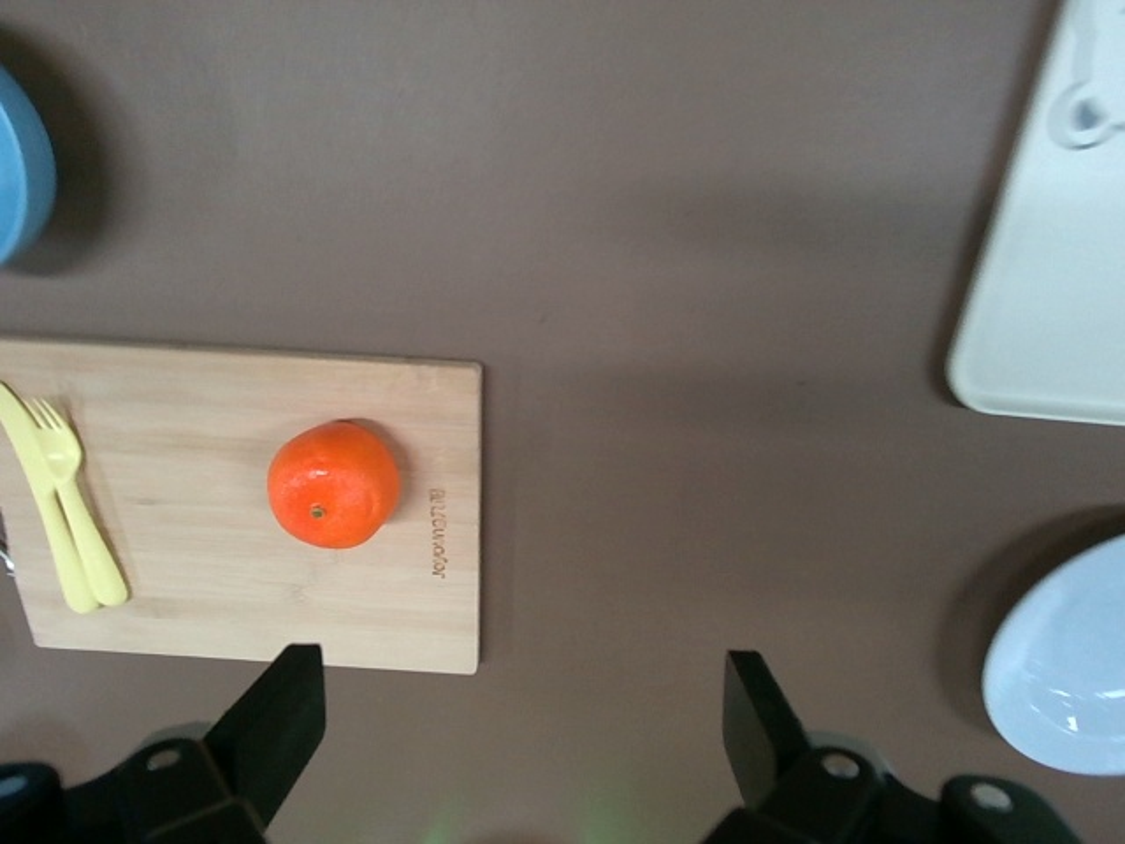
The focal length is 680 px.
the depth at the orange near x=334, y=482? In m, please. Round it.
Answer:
0.39 metres
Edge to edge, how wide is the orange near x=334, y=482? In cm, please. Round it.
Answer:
7 centimetres
